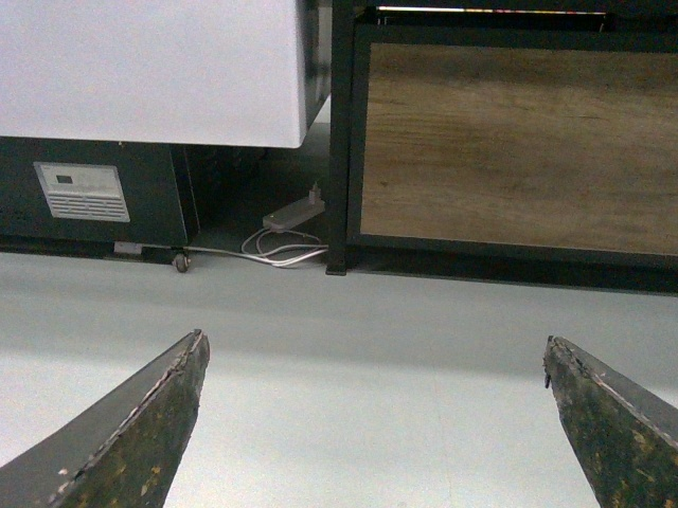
depth of pixel (159, 422)
Reply in plain English. -> I'd say 0.077 m.
distance camera pixel (581, 80)
Reply in plain English. -> I'd say 0.753 m.
Quick one: depth of pixel (417, 102)? Reply in plain English. -> Roughly 0.801 m.
Say the depth of pixel (180, 420). Reply in plain English. -> Estimated at 0.086 m.
